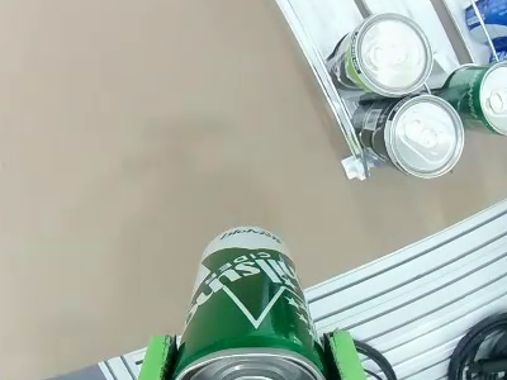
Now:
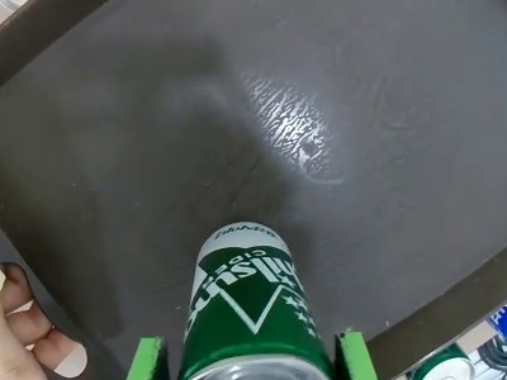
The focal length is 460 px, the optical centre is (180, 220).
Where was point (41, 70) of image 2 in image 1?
out of view
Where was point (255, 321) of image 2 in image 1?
moved
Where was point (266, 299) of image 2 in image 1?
on the gripper
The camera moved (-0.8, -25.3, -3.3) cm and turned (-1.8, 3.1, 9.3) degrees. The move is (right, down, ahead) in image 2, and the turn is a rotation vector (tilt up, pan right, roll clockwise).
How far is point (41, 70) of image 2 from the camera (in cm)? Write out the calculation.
Match in image 1: out of view, so can't triangulate
Depth ≈ 25.6 cm
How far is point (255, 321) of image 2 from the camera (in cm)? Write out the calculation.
Match in image 1: it moved, so can't triangulate
Depth ≈ 13.0 cm
